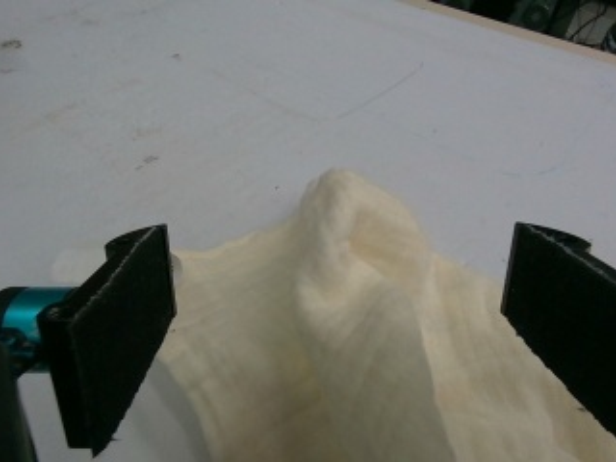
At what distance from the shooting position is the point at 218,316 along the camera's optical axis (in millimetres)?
181

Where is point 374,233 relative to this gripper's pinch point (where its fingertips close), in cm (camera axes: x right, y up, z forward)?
(1.8, 0.5, 3.6)

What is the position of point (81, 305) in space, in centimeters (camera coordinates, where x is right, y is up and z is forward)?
(-3.5, -1.2, 6.4)

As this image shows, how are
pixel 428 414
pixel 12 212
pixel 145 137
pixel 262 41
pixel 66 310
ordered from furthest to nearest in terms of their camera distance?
pixel 262 41
pixel 145 137
pixel 12 212
pixel 428 414
pixel 66 310

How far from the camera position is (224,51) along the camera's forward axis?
0.363 metres

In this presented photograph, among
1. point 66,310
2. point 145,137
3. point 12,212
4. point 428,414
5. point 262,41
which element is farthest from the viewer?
point 262,41

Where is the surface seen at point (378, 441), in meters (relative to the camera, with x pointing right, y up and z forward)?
(0.018, -0.054, 0.108)

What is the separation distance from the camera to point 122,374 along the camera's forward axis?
0.239 ft

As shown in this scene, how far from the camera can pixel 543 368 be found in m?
0.166

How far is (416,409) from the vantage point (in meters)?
0.104

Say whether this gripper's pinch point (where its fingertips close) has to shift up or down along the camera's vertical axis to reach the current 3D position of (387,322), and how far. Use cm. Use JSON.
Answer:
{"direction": "down", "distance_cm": 1.9}

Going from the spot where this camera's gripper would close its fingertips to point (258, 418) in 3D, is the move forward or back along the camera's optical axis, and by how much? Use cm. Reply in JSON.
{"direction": "forward", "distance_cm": 3.9}

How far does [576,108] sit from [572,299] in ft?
0.940

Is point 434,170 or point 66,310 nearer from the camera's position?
point 66,310

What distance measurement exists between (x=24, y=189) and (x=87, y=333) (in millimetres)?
220

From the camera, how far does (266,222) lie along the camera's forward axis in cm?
22.1

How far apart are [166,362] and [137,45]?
31.7 cm

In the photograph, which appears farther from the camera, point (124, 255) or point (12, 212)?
point (12, 212)

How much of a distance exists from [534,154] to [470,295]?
128 mm

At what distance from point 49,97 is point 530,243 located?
1.115 ft

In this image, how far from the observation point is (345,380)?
4.57 inches

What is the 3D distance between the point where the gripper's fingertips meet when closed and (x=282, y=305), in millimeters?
80

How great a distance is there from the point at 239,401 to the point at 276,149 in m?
0.160

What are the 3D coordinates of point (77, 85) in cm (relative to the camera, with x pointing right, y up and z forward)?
(-18.0, 11.4, 31.9)

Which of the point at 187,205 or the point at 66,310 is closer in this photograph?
the point at 66,310

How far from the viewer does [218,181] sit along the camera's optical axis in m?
0.243

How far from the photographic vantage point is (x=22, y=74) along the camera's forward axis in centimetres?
33.1
